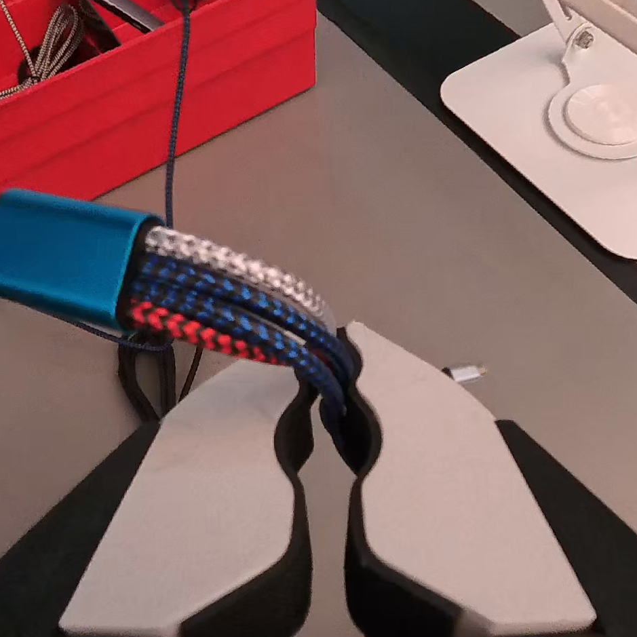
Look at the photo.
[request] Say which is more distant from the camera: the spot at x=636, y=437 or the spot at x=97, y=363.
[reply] spot at x=97, y=363
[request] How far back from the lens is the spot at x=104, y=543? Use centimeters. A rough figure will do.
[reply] 7
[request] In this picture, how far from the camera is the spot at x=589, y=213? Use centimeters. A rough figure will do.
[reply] 38
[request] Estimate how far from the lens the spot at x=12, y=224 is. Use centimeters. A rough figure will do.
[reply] 8
